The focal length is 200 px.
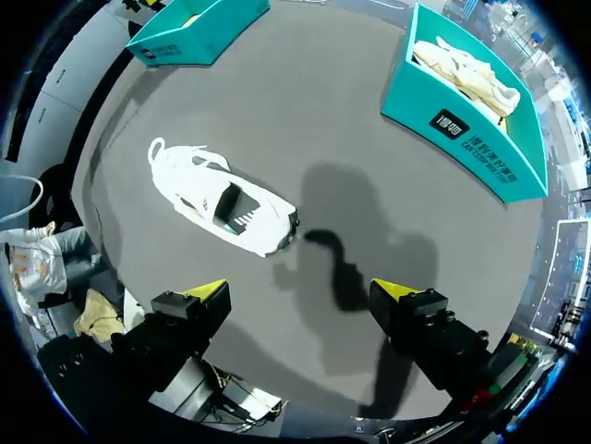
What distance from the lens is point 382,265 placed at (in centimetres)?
28.8

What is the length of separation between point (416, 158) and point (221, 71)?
0.454 metres

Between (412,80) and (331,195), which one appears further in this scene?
(331,195)

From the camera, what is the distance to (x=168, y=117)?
346 mm

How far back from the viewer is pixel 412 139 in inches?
11.59

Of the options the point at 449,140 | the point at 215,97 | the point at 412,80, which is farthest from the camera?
the point at 215,97

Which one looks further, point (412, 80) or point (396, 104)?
point (396, 104)

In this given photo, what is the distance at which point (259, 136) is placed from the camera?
320 mm

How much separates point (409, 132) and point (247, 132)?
0.295m

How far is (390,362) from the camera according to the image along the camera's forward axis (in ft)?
0.882

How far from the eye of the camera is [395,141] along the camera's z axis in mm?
297

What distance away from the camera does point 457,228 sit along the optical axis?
0.906 ft

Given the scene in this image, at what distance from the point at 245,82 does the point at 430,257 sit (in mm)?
489

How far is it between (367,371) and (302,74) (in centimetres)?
59.9

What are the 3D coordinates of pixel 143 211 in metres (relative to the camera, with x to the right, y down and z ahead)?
(-0.352, -0.004, 0.338)

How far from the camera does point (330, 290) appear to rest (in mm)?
293

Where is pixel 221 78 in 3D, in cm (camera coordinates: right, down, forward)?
(-17.7, -30.2, 33.8)

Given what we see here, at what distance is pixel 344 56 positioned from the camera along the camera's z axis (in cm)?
31.5

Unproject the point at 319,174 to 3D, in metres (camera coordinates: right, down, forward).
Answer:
(0.031, -0.061, 0.306)

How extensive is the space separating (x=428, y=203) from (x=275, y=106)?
1.052 ft

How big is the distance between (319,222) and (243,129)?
8.43 inches

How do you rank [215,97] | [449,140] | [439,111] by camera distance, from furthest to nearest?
[215,97] > [449,140] > [439,111]
